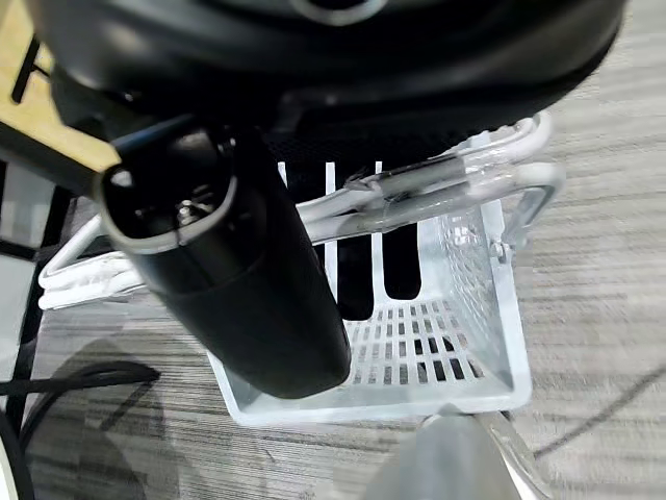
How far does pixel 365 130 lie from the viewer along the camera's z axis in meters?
0.063

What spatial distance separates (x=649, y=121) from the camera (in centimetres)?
55.1

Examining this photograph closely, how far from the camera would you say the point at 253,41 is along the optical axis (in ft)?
0.138

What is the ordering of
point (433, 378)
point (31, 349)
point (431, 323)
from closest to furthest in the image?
1. point (433, 378)
2. point (431, 323)
3. point (31, 349)

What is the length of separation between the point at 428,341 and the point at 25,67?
676 millimetres

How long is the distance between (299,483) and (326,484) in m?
0.058

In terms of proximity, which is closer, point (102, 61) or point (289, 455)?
point (102, 61)

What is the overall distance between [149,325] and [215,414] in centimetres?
31.8

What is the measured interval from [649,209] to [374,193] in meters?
0.683

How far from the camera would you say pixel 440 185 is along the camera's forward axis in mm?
92

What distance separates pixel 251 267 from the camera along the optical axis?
5.3 cm

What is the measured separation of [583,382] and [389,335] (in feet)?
1.263

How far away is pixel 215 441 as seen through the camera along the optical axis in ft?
2.343

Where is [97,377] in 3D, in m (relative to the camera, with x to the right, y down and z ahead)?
(-0.632, 0.320, 0.850)

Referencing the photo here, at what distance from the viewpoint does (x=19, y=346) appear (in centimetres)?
94.0

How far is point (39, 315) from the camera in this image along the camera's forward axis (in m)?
1.002

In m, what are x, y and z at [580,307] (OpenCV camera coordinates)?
(0.422, 0.083, 0.535)

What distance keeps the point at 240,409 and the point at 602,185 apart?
0.681 meters

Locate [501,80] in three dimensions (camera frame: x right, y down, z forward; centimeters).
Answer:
(2.8, -2.9, 5.2)

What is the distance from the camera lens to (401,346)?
35.0 cm

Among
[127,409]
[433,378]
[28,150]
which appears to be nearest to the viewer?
[433,378]

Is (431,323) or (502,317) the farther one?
(431,323)

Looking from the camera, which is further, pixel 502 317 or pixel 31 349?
pixel 31 349
